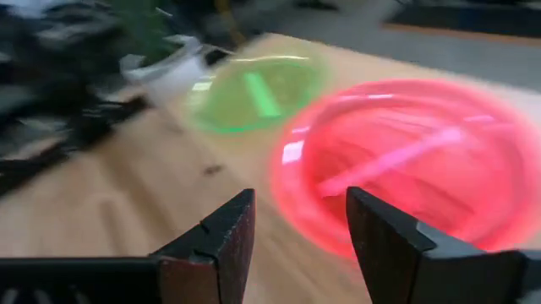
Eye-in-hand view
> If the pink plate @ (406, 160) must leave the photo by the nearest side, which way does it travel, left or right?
right
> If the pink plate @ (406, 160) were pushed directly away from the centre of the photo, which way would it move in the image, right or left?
right
